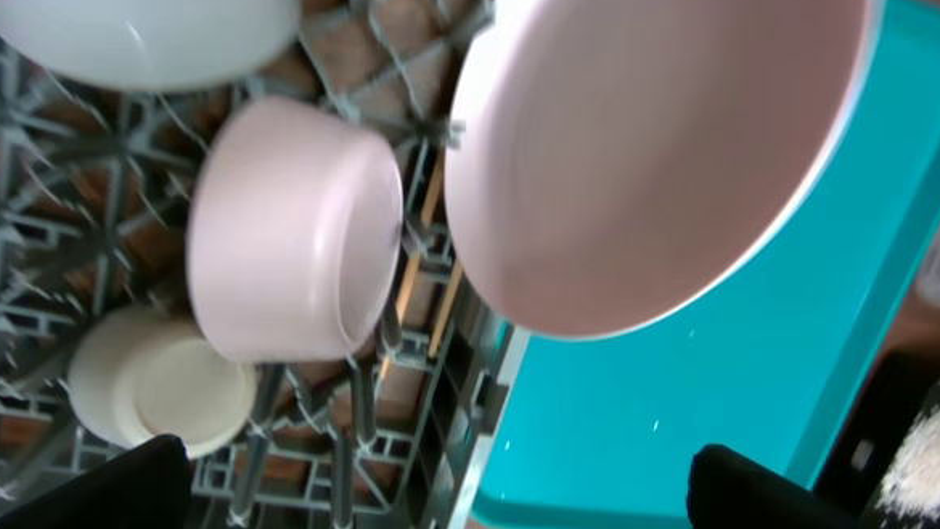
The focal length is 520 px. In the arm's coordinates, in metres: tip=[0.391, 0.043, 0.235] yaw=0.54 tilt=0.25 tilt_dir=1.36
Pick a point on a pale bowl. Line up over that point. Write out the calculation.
Pale bowl: pixel (137, 23)
Going straight down, the gripper lands at: (383, 265)
Error right in the image ≈ -0.084 m
Error up in the image ≈ 0.093 m
Image right, in the arm's axes = (cos(yaw), sin(yaw)) = (cos(0.54), sin(0.54)) = (0.858, 0.514)
Image up, in the arm's axes = (-sin(yaw), cos(yaw)) = (-0.514, 0.858)
Move = error right × image right + error up × image up = -0.084 × (0.858, 0.514) + 0.093 × (-0.514, 0.858) = (-0.120, 0.037) m
Target = tip + move = (0.391, 0.043) + (-0.120, 0.037) = (0.271, 0.080) m
Distance to move = √((-0.120)² + 0.037²) = 0.126 m
Already lined up (within 0.02 m)? 0.126 ≥ 0.02, so no
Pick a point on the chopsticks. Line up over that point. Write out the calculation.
Chopsticks: pixel (410, 287)
Going straight down, the gripper lands at: (383, 265)
Error right in the image ≈ 0.018 m
Error up in the image ≈ -0.028 m
Image right, in the arm's axes = (cos(yaw), sin(yaw)) = (cos(0.54), sin(0.54)) = (0.858, 0.514)
Image up, in the arm's axes = (-sin(yaw), cos(yaw)) = (-0.514, 0.858)
Move = error right × image right + error up × image up = 0.018 × (0.858, 0.514) + (-0.028) × (-0.514, 0.858) = (0.030, -0.015) m
Target = tip + move = (0.391, 0.043) + (0.030, -0.015) = (0.421, 0.028) m
Distance to move = √(0.030² + (-0.015)²) = 0.034 m
Already lined up (within 0.02 m)? 0.034 ≥ 0.02, so no
